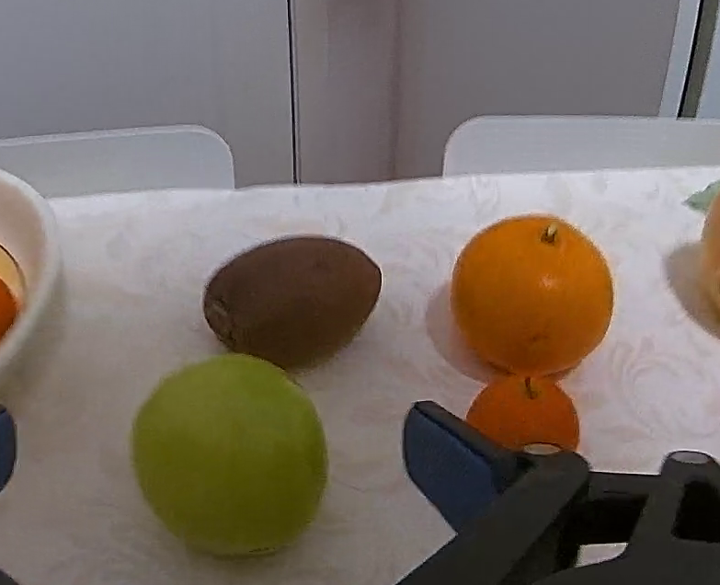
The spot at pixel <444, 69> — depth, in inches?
~36.9 in
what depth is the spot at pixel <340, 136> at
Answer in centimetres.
~129.9 cm
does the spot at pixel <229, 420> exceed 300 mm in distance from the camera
No
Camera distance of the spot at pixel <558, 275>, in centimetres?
~22.8 cm
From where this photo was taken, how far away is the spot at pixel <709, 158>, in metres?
~0.362 m
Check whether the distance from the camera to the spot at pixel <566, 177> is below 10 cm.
No
